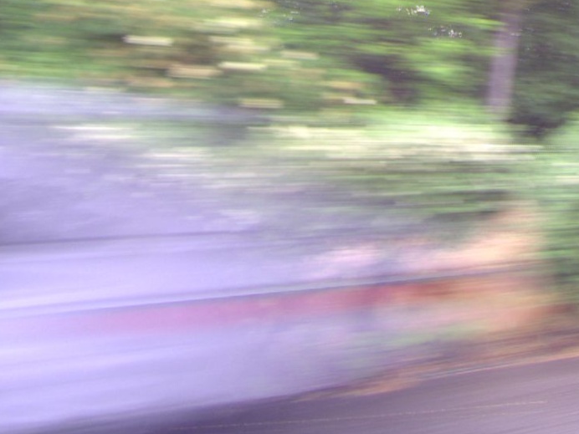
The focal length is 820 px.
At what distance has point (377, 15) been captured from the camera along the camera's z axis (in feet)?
42.3

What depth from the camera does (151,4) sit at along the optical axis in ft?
32.7

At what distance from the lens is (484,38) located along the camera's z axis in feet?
46.4

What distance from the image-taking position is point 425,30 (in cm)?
1314

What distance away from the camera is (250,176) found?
1896mm

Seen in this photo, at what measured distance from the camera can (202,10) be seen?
10.1m

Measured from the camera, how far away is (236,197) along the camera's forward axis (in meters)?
1.78

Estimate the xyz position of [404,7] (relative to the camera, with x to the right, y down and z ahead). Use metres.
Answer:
(1.80, -3.16, 12.61)

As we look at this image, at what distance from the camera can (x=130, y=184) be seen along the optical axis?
6.79 ft

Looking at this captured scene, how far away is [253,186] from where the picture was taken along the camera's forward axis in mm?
1854

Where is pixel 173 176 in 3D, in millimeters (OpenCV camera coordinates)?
(-238, -85, 1755)
